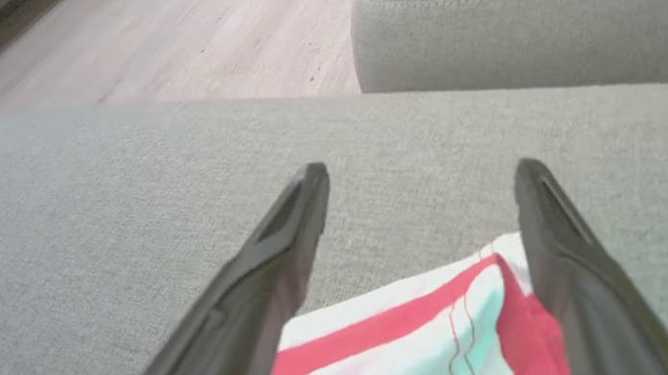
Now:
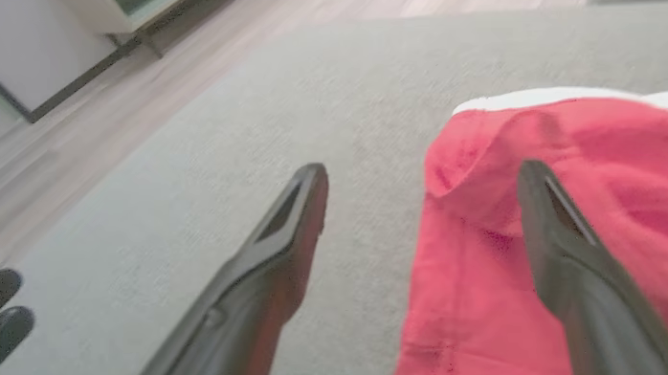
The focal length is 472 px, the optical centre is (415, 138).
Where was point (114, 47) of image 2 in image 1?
out of view
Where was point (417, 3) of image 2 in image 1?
[233, 21]
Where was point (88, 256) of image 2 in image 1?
out of view
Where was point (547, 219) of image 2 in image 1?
on the gripper
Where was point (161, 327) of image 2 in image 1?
out of view
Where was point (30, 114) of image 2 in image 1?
out of view
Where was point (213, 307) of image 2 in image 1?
on the gripper
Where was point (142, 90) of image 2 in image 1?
out of view
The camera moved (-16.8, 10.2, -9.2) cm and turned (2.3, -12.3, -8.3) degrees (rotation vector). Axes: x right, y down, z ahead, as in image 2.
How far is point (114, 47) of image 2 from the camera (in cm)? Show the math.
In image 1: out of view, so can't triangulate
Depth: about 203.1 cm
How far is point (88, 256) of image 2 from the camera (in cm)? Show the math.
In image 1: out of view, so can't triangulate
Depth: about 37.7 cm
